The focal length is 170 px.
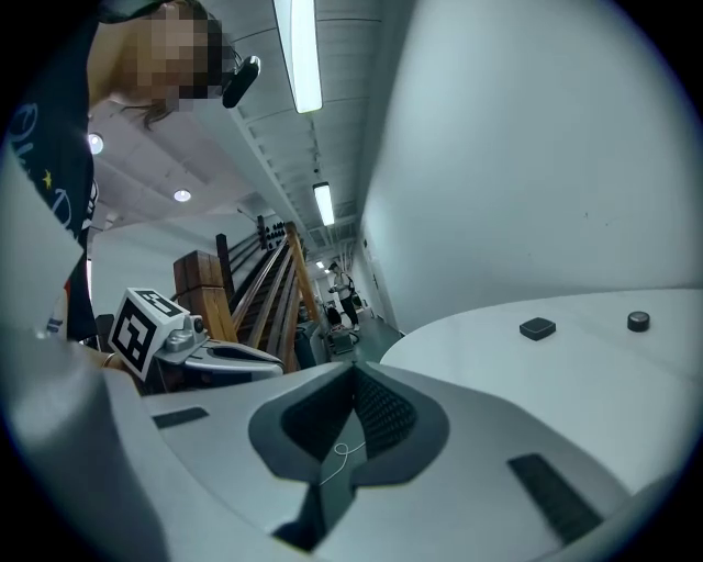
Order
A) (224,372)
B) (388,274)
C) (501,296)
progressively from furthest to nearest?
1. (388,274)
2. (501,296)
3. (224,372)

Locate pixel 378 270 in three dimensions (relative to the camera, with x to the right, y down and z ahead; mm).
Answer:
(418, -169, 3083)

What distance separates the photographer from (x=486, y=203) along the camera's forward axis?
22.43 inches

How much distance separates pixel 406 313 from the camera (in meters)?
2.13

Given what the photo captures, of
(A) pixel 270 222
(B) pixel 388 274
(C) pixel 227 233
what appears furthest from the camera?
(A) pixel 270 222

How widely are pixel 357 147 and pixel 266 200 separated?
1384 millimetres

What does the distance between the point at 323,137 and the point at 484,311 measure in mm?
2102

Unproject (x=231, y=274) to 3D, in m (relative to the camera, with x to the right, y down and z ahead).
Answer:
(-2.352, -0.086, 2.688)

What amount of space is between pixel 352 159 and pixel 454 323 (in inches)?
91.49

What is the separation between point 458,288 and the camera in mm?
950

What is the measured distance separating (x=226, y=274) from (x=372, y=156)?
3.03 metres

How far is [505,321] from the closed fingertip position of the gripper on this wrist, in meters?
0.53

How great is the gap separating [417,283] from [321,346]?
142.6 cm

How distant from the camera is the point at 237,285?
116.85 inches

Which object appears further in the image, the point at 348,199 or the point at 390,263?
the point at 348,199

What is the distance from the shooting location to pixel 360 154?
1890 mm

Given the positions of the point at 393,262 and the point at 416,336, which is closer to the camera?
the point at 416,336

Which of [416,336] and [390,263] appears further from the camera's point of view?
[390,263]

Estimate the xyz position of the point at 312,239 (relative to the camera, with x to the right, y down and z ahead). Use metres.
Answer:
(-1.077, -0.982, 3.950)

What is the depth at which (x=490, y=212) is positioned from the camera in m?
0.56

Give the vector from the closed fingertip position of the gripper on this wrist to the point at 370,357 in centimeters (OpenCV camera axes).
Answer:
(21.5, 106.1, 212.7)

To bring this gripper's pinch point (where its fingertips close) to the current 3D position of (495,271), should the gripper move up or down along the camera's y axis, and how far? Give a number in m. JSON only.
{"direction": "up", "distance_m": 0.089}

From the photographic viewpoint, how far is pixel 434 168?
2.637ft

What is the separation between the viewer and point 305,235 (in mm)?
3606

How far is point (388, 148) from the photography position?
1.21m

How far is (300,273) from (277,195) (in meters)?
1.23

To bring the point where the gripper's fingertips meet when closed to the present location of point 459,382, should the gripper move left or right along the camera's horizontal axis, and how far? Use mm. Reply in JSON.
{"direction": "right", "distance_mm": 198}
